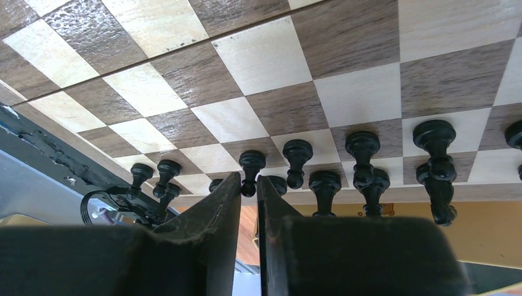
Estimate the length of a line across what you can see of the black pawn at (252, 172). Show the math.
Real size ~ 2.6 cm
Edges: (252, 150), (252, 195)
Size in pixels = 195 - 150 = 45 px
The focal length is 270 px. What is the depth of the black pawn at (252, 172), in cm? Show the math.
Distance from the camera = focal length * real size / size in pixels = 270 * 2.6 / 45 = 15.6 cm
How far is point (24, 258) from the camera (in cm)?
3.2
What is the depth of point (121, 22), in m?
0.096
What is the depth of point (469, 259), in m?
0.164
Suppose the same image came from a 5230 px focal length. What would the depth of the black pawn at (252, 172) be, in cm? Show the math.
Distance from the camera = focal length * real size / size in pixels = 5230 * 2.6 / 45 = 302.2 cm
